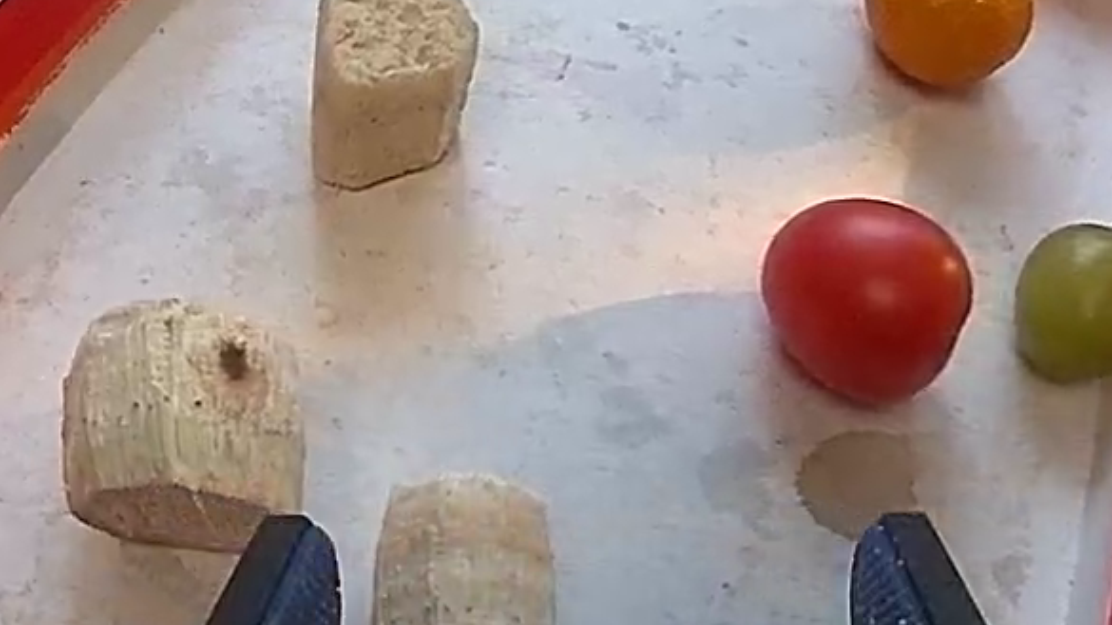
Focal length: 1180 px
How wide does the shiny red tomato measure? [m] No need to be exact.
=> Just about 0.03 metres.
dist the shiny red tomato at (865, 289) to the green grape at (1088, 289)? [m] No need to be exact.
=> Somewhere around 0.04 metres.
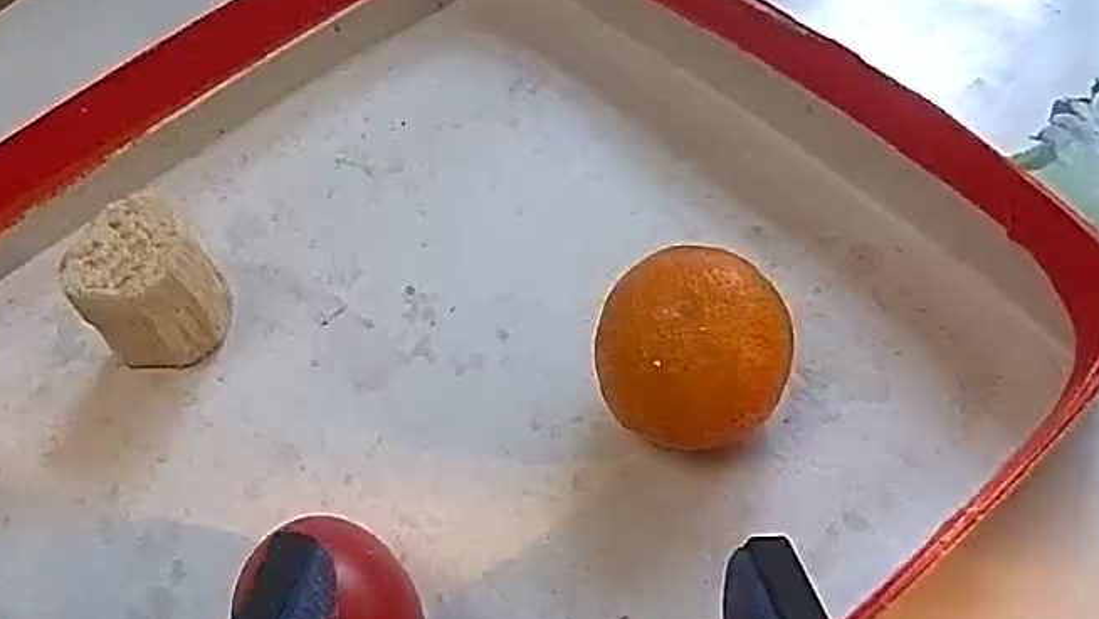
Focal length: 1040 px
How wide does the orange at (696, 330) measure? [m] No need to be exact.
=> Just about 0.03 metres.
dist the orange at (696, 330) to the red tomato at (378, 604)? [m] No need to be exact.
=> Somewhere around 0.07 metres.
